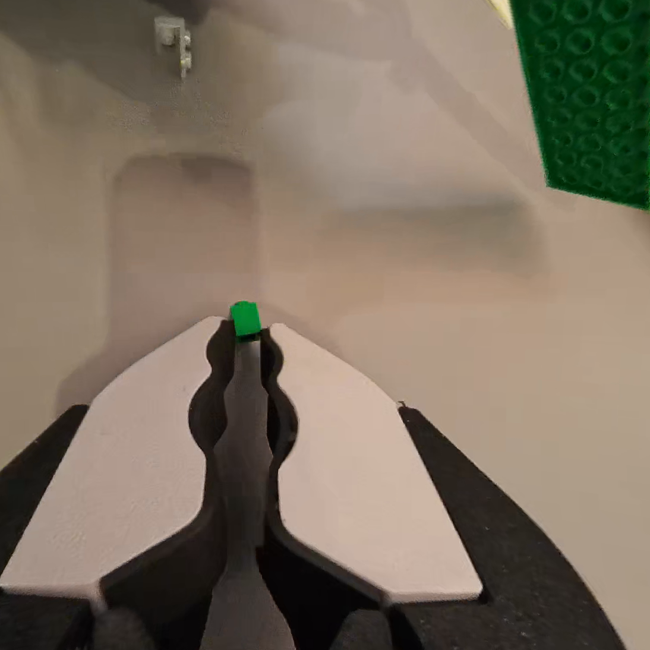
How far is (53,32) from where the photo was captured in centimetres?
15.7

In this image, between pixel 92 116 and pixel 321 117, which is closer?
pixel 92 116

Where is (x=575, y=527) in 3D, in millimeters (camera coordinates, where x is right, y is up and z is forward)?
(80, -68, 169)

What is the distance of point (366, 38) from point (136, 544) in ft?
0.62

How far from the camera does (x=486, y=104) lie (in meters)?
0.20

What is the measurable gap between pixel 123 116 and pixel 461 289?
12.9cm

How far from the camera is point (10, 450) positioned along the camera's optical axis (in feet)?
0.41

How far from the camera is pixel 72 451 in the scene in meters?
0.08

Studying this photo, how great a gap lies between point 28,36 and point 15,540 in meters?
0.17

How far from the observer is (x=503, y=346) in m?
0.18

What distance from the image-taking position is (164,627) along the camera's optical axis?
127mm

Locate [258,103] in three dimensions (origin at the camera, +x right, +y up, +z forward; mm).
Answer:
(-25, 76, 172)

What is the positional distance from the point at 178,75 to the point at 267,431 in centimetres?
12.5

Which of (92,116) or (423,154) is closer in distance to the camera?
(92,116)

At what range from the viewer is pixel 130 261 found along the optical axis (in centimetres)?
14.8

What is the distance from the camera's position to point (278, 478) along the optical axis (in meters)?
0.08

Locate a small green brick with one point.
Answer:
(243, 319)
